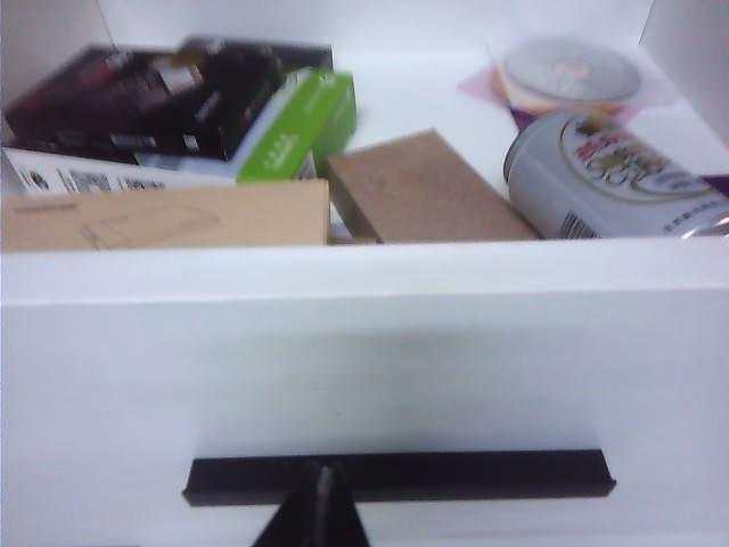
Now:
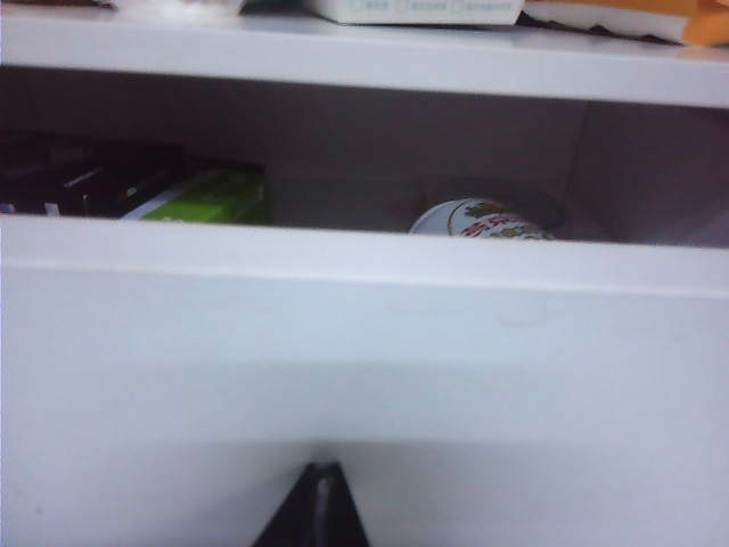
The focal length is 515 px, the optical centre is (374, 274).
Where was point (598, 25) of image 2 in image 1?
out of view
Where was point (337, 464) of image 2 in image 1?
on the gripper
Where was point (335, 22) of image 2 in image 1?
out of view
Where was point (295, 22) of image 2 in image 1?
out of view
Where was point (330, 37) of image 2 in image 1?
out of view
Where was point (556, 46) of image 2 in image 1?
out of view
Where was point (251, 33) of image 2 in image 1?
out of view
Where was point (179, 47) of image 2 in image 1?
out of view
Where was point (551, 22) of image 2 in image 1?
out of view
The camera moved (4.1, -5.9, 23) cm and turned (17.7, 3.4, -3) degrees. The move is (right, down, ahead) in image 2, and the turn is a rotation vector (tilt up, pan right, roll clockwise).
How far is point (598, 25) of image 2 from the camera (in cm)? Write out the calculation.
Same point in image 1: out of view, so can't triangulate
Depth ≈ 32.5 cm
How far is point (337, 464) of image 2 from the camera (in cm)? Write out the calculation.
Same point in image 1: it moves with the camera, so can't triangulate
Depth ≈ 9.4 cm
